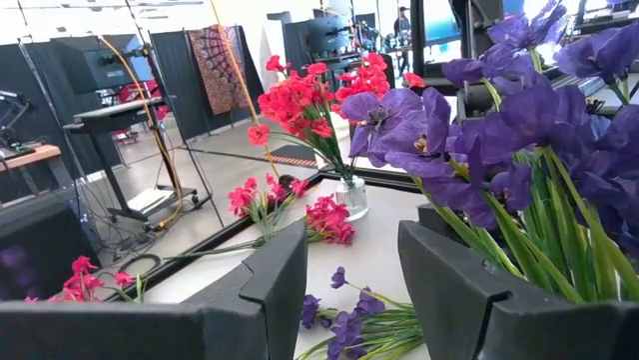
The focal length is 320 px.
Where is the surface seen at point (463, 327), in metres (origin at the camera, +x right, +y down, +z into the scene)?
(0.029, 0.030, 0.067)

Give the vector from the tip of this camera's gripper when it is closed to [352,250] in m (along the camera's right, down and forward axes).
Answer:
(0.042, 0.096, 0.446)

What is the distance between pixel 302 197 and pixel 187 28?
4.757 m

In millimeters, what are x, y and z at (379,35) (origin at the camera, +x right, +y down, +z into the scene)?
(745, -1909, 4163)

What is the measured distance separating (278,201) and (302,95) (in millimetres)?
309

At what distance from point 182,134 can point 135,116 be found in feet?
7.745

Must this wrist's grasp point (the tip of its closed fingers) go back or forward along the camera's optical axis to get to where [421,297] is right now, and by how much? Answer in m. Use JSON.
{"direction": "back", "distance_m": 0.022}

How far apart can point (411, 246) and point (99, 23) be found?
4858 mm

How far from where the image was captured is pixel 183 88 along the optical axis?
4706mm

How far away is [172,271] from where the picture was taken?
57.8 cm

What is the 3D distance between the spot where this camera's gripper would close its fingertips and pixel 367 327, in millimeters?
316

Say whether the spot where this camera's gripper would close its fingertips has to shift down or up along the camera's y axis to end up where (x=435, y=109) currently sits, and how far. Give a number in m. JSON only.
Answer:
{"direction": "up", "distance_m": 0.049}

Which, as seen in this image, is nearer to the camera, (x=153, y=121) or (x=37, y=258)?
(x=37, y=258)

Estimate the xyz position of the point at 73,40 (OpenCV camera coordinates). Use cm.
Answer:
(-169.8, -97.3, 218.1)

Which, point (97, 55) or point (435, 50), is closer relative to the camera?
point (435, 50)

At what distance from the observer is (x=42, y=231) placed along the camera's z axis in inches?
79.66

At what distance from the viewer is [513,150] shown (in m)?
0.124

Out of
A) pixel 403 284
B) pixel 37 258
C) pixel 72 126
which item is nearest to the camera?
pixel 403 284

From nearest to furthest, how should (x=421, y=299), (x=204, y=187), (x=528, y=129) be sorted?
(x=421, y=299) → (x=528, y=129) → (x=204, y=187)

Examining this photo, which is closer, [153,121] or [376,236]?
[376,236]

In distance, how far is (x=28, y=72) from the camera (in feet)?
10.245

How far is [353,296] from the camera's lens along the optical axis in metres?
0.456

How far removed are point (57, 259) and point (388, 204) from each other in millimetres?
2403

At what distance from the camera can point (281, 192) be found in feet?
2.462

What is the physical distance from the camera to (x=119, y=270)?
223.8 cm

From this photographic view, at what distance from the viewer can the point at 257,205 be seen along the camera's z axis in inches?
28.08

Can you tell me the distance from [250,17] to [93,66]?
10.141 feet
